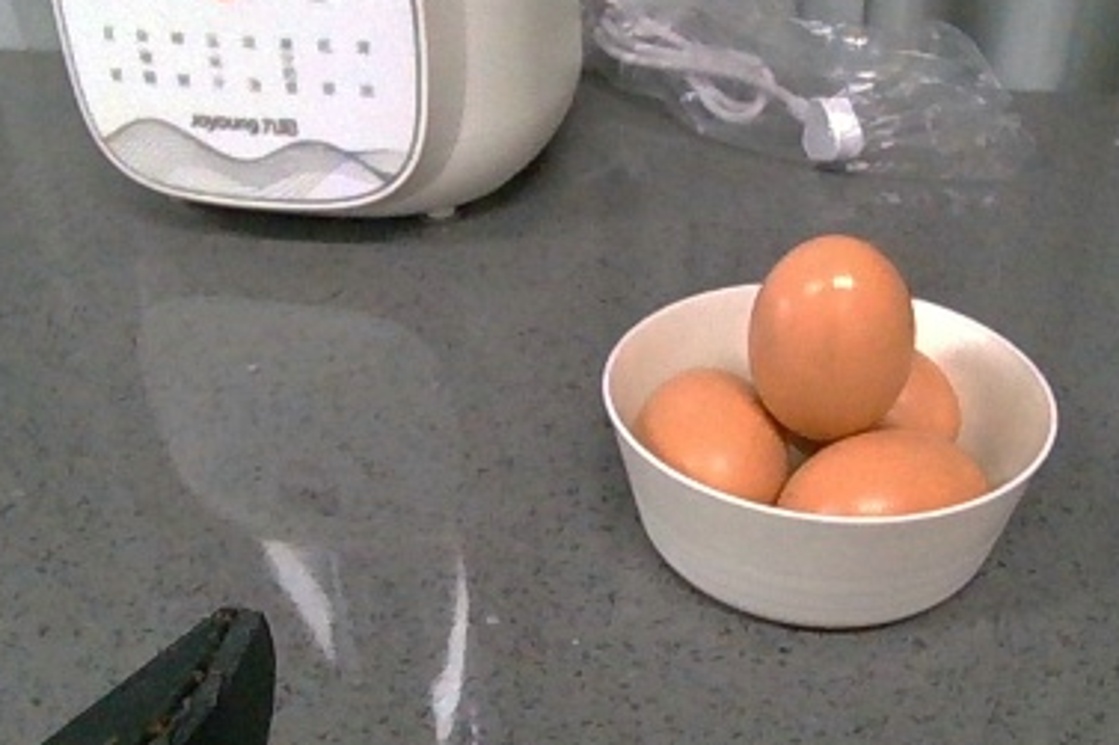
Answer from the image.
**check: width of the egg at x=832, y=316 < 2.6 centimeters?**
no

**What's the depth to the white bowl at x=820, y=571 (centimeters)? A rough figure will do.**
Its depth is about 28 centimeters.

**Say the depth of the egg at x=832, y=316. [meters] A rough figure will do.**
Approximately 0.29 meters.

